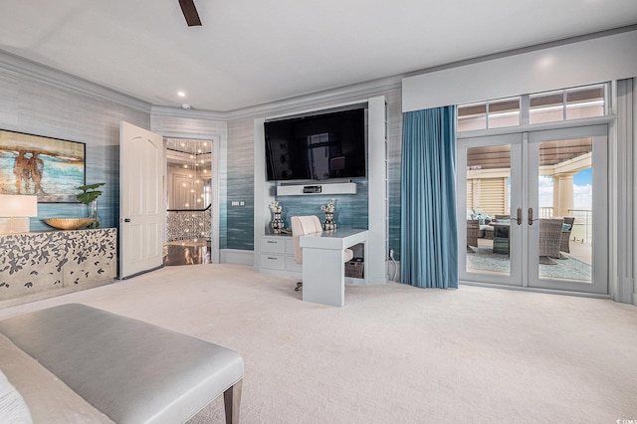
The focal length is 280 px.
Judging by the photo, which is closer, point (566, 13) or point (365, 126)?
point (566, 13)

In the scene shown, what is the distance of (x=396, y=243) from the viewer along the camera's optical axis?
4.18 m

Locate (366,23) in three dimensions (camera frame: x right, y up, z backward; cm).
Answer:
(50, 194, -293)

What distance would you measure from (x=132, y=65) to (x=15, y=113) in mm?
1498

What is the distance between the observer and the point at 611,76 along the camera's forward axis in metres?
3.08

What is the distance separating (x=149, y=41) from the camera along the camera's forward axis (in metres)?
3.18

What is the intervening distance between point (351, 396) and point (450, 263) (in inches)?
106

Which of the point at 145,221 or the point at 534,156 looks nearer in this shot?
the point at 534,156

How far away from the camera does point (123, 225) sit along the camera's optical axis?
4.22m

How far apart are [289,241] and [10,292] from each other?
319cm

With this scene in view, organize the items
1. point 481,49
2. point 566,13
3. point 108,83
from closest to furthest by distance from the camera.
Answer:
point 566,13 < point 481,49 < point 108,83

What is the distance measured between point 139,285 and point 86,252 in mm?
785

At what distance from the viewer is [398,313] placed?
9.48ft

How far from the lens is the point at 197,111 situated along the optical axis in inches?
215

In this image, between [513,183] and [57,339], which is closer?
[57,339]

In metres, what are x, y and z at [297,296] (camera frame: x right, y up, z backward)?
(-0.26, -1.02, -3.45)

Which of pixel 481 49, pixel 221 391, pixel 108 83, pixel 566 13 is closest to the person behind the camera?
pixel 221 391

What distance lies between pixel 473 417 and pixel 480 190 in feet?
10.2

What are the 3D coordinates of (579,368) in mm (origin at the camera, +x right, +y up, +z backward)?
(1726, -1036, -1881)

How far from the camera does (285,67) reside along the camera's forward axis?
384cm

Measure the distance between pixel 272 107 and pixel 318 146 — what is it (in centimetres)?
141

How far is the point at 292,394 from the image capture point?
1.62 meters

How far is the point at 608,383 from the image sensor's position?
1.72 metres
